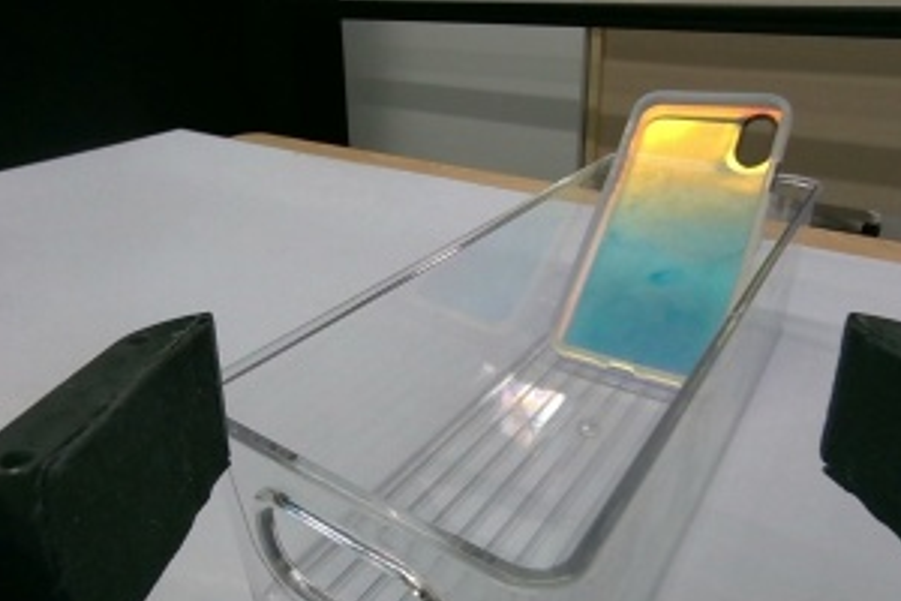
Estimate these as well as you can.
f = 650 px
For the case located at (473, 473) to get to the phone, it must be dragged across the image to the right.
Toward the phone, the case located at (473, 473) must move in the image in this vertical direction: up.
